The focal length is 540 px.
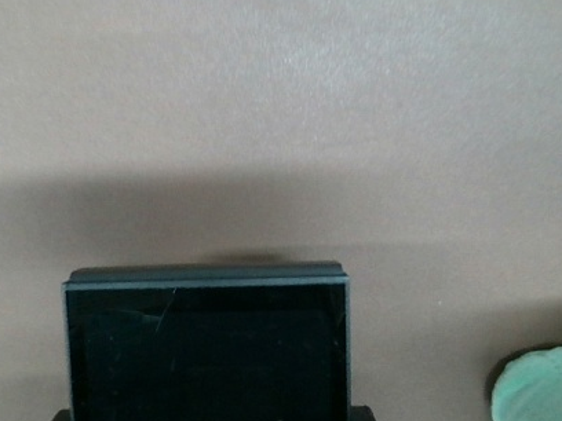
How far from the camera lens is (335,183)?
0.580ft

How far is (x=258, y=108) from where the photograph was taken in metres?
0.17

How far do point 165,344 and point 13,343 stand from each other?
8.2cm

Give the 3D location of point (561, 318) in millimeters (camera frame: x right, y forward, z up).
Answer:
(96, 186, -37)

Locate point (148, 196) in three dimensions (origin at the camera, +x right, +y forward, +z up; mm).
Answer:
(-44, 175, 5)

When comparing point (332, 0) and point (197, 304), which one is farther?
point (332, 0)

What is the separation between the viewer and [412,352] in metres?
0.19

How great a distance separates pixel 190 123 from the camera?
17.2 centimetres

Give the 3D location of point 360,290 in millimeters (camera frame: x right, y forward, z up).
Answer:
(27, 182, -28)

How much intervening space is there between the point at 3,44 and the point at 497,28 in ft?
0.51

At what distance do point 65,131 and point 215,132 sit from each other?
0.05 meters

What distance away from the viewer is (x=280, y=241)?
7.04 inches

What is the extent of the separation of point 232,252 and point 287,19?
7.7 cm

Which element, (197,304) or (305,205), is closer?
(197,304)

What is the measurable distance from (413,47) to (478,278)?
79 mm

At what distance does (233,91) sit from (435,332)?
4.19 inches

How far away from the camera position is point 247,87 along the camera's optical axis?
0.17 metres

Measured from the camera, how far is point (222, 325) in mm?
134

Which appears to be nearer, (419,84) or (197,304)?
(197,304)

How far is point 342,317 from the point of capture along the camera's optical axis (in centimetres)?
13.7

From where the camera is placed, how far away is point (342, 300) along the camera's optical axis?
0.14 m
